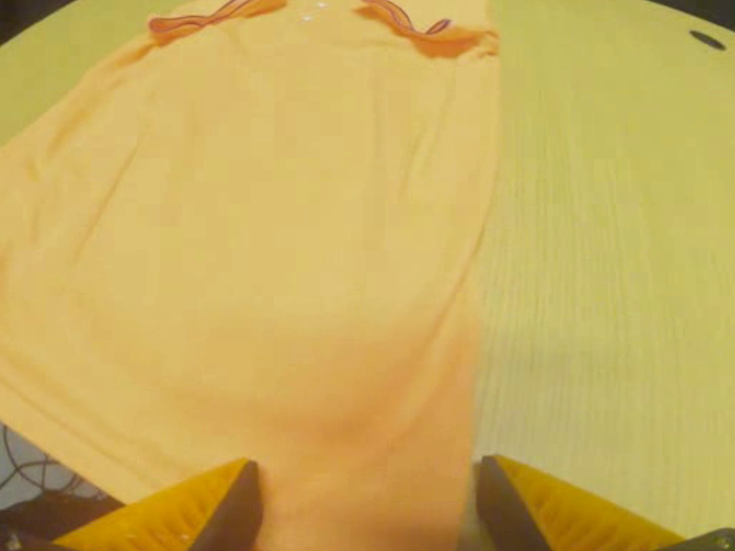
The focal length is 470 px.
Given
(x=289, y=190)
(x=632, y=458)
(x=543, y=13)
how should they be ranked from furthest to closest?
(x=543, y=13) → (x=289, y=190) → (x=632, y=458)

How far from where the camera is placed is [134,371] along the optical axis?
162mm

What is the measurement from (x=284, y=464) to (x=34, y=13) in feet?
3.673

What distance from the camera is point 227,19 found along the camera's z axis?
338mm

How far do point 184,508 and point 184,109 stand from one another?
10.16 inches

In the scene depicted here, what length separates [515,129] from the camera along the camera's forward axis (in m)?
0.247

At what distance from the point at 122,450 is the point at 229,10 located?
0.401 metres

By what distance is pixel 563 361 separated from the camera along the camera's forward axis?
0.537 feet

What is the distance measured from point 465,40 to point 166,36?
253mm

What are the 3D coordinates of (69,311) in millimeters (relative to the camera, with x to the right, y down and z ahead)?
(-136, 19, 175)

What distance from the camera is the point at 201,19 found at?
0.324 meters

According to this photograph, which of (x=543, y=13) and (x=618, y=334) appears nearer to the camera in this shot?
(x=618, y=334)

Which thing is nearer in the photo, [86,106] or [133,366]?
[133,366]

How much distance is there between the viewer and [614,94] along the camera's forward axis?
27.8 centimetres

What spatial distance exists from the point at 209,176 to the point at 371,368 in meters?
0.143

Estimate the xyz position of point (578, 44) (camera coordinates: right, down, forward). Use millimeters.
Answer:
(191, -236, 329)

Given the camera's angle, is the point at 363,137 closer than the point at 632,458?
No

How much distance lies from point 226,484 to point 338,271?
105 millimetres

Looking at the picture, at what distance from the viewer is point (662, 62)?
324 mm

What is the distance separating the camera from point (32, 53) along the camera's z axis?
38.6cm

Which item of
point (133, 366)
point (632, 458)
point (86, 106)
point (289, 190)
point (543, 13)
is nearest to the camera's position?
point (632, 458)

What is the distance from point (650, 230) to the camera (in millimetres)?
201

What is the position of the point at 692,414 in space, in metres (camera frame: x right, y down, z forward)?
(0.135, 0.066, 0.145)
